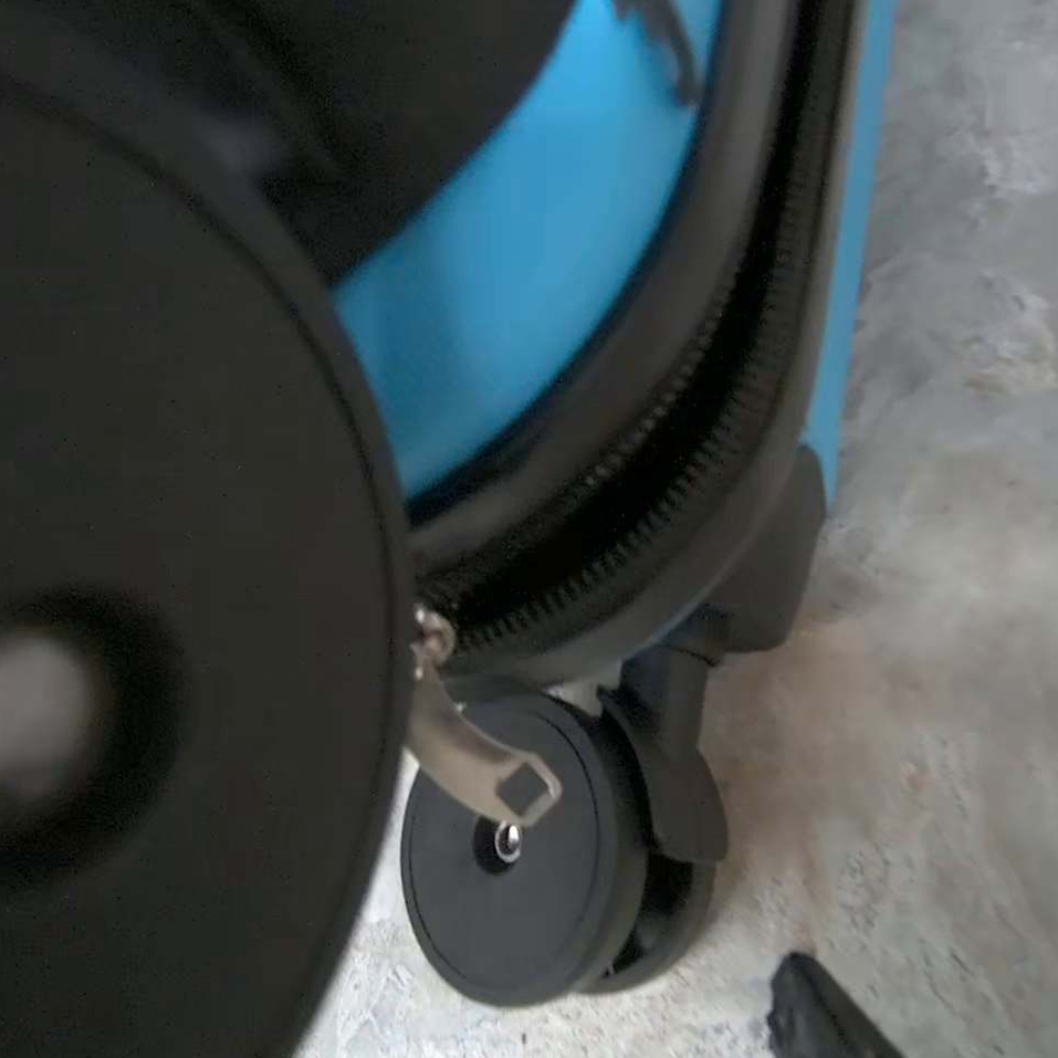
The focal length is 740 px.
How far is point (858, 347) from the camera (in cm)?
19.1
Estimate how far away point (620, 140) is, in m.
0.07
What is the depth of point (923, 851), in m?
0.15
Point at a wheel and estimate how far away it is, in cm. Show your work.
Position in the image: (682, 884)
Edge pixels: (629, 988), (690, 863)
Span in pixels = sqrt((690 - 629)**2 + (988 - 863)**2) = 139 px
Physical span ~ 3.1 cm
Depth = focal length * physical span / span in pixels = 740 * 3.1 / 139 = 16.5 cm
